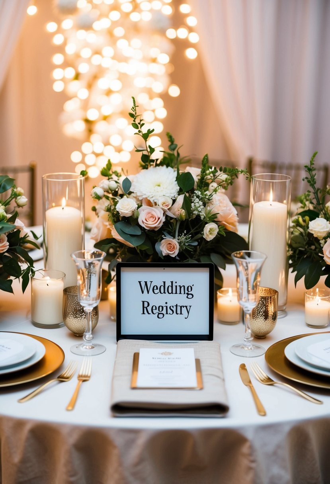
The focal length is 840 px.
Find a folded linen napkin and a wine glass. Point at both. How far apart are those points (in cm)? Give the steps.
Folded linen napkin: at (168, 397), depth ≈ 123.6 cm
Wine glass: at (88, 295), depth ≈ 137.2 cm
Difference across the image ≈ 19.3 cm
Depth difference = 137.2 − 123.6 = 13.6 cm
Distance = √(difference across the image² + depth difference²) = √(19.3² + 13.6²) = 23.6 cm
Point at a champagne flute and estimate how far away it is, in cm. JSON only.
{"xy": [247, 295], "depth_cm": 136.3}
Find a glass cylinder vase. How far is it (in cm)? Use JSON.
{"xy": [271, 229], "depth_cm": 160.2}
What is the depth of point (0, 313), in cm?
161.6
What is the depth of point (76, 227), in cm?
162.1
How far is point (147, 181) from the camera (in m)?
1.557
